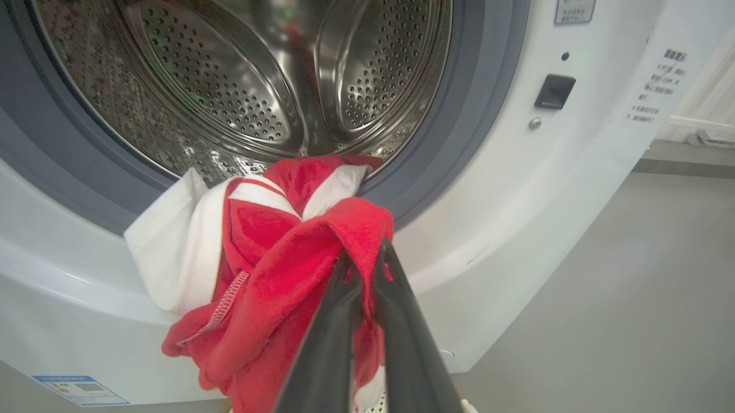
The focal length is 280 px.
Along the camera's viewing axis, the spot at pixel [564, 124] is 8.3 inches out.
The estimated depth of the spot at pixel [232, 147] from the camera is 21.2 inches.
From the lens, the spot at pixel [484, 355] is about 21.4 inches away.
